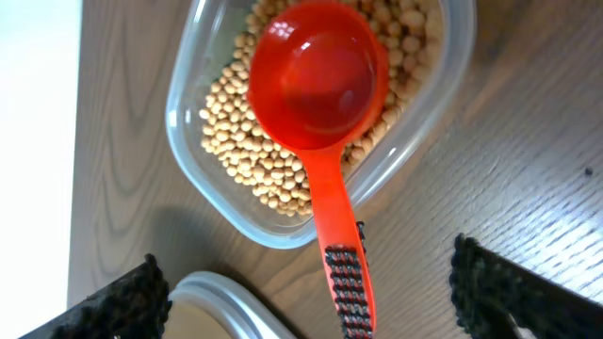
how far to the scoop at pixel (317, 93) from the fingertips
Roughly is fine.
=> 9 centimetres
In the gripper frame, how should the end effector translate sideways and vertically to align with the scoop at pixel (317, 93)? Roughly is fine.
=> right 1 centimetre, then up 4 centimetres
